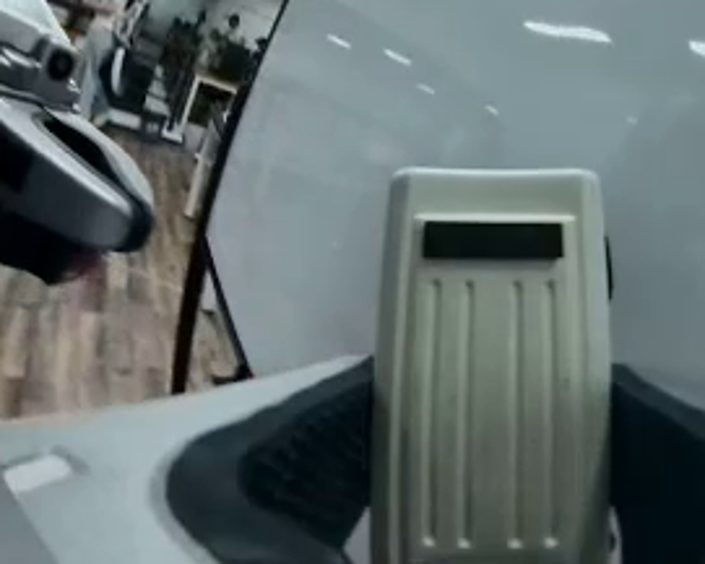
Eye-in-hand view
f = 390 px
Relative to the camera, the surface at 334,24 sits at a depth of 44.6 centimeters.
Between the surface at 435,40 and the surface at 682,120, the one that comes first in depth is the surface at 682,120.
The Euclidean distance from the cream ribbed eraser at 498,396 to the surface at 680,336 measures 10.9 centimeters.
The camera sees the cream ribbed eraser at 498,396 at a depth of 8.0 centimeters.
